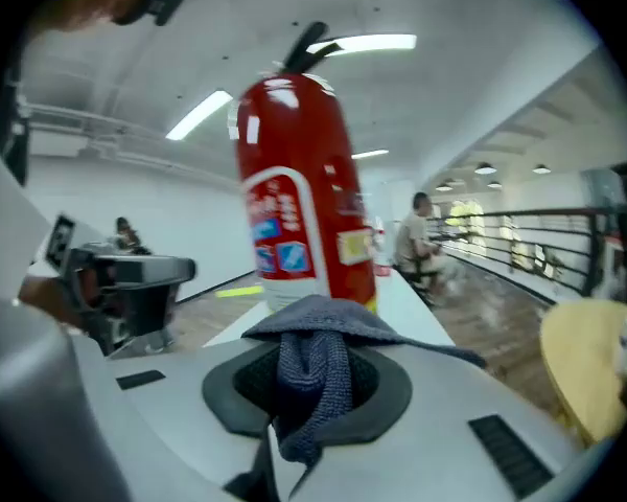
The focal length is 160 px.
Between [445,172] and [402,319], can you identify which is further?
[445,172]

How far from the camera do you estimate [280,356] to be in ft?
0.258

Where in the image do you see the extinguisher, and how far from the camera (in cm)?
[292,192], 10.5 cm

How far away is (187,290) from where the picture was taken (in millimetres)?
2921

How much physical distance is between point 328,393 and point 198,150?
4.412m

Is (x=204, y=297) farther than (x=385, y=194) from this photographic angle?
No

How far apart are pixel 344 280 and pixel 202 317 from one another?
2.891m

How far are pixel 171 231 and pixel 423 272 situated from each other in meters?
4.410

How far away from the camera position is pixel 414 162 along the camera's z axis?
166.15 inches

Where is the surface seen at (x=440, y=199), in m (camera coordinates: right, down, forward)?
(3.928, -1.594, 4.007)

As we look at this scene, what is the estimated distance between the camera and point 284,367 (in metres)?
0.076

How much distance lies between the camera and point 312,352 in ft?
0.266

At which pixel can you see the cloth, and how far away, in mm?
(311,373), 73 mm

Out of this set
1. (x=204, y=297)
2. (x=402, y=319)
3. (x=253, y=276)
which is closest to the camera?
(x=402, y=319)

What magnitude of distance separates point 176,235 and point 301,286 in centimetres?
401.1

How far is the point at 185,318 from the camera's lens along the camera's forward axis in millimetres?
2062

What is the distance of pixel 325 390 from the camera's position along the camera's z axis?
0.065 m

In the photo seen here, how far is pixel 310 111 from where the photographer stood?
10.1cm

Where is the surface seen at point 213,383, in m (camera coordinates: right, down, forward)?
(-0.037, 0.049, 0.042)
